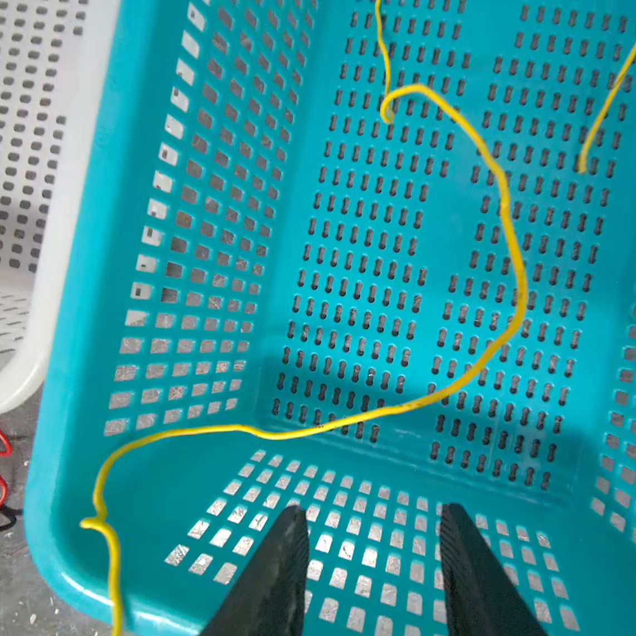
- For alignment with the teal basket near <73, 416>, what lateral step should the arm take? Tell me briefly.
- Roughly 11 cm to the left for the teal basket near <73, 416>.
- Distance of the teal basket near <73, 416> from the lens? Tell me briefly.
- That's 14 cm.
